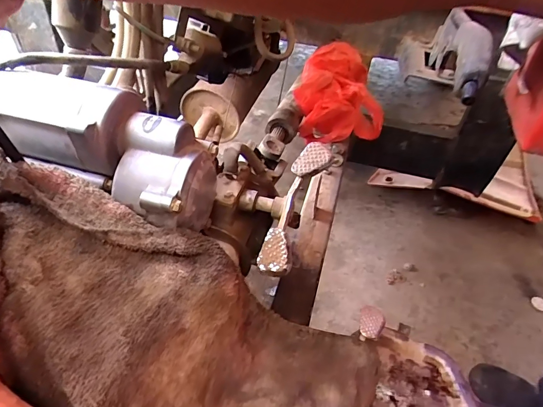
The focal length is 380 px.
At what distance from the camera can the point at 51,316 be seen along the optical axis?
0.693 ft

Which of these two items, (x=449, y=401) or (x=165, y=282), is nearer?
(x=165, y=282)

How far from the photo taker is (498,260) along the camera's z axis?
3.248 feet

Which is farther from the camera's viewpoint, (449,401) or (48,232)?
(449,401)

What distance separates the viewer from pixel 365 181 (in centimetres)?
117.5

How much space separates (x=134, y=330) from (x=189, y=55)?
0.859 ft

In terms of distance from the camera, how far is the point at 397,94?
1.853 metres

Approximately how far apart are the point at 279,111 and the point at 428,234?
25.69 inches

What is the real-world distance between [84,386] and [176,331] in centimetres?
5.5

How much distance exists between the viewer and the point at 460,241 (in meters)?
1.027

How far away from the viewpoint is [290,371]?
0.372m

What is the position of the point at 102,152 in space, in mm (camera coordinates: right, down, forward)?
(-121, -36, 273)

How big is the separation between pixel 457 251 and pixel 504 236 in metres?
0.172

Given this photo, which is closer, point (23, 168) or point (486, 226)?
point (23, 168)

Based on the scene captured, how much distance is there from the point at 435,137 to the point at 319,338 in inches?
21.45

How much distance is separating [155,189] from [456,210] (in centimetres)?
105.9

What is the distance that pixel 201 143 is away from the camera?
0.303 meters

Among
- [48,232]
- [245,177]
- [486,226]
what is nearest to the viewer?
[48,232]

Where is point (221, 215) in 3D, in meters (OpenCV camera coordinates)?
(-0.044, 0.010, 0.340)

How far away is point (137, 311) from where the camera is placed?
22.8 cm

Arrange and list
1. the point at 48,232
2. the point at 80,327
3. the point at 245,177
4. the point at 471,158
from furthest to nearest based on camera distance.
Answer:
1. the point at 471,158
2. the point at 245,177
3. the point at 48,232
4. the point at 80,327

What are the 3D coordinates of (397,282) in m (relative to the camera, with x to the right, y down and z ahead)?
(0.296, 0.187, 0.902)

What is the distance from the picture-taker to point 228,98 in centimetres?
78.5
